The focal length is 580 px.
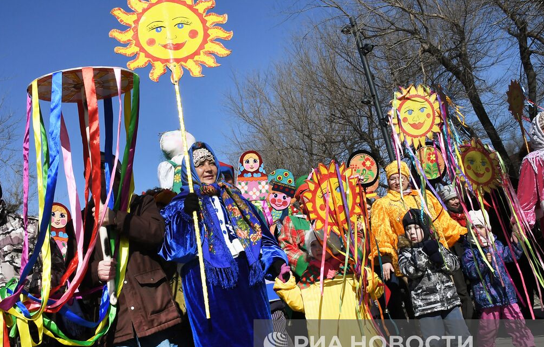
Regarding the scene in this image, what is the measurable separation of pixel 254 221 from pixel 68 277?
121 centimetres

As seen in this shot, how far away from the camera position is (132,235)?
341 centimetres

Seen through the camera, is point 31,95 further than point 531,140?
No

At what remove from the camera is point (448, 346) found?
461 centimetres

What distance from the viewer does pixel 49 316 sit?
3.18 m

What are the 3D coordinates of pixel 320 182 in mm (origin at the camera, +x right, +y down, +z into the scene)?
(354, 69, 4280)

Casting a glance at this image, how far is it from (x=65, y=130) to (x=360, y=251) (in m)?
2.15

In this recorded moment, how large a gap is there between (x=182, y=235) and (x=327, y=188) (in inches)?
46.9

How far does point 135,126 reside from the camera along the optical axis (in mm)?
3687

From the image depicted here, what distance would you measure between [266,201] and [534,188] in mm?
3642

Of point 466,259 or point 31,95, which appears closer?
point 31,95

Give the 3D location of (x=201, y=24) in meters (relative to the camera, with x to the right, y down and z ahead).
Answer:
(-0.49, -1.03, 4.01)

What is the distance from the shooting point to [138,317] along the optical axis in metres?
3.33

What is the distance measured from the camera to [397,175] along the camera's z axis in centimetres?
518

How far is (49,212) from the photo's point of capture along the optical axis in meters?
3.19

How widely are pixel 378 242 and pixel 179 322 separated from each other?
196cm

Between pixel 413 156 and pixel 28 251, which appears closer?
pixel 28 251

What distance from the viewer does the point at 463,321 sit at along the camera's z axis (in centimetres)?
450

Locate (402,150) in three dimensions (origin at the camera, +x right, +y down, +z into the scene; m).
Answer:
(1.35, -0.23, 6.04)

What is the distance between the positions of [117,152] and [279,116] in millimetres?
18378

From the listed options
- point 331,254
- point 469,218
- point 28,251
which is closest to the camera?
point 28,251

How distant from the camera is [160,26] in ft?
12.9

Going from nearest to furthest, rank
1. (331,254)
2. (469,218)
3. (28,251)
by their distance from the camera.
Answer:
(28,251)
(331,254)
(469,218)
